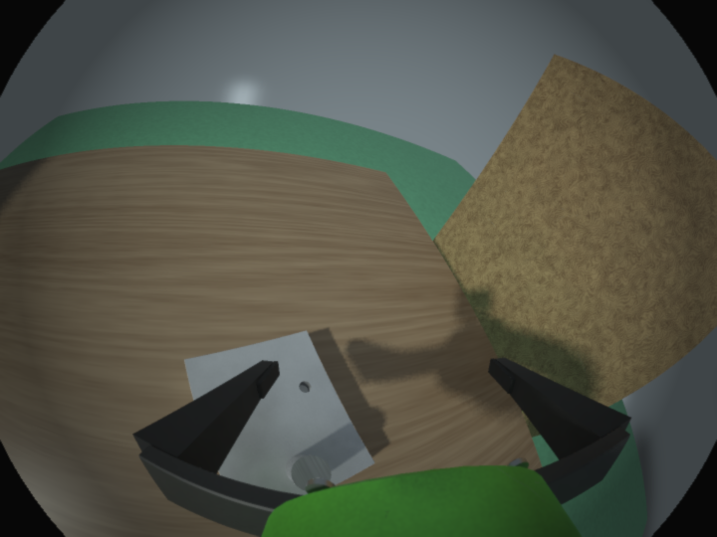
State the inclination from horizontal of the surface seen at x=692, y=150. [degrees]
90

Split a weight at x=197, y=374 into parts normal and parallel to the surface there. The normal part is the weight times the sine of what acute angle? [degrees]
90

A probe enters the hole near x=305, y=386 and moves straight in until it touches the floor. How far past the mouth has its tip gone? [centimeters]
1.1

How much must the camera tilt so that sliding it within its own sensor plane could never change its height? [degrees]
47

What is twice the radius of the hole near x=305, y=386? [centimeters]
0.8

